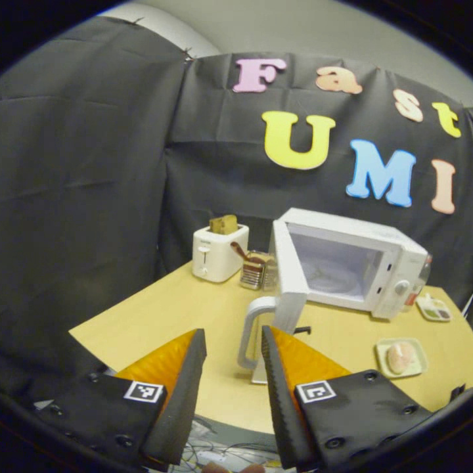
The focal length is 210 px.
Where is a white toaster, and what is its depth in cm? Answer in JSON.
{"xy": [217, 260], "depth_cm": 66.0}
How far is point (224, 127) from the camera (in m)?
0.923
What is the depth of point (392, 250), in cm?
46.2
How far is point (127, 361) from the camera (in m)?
0.314
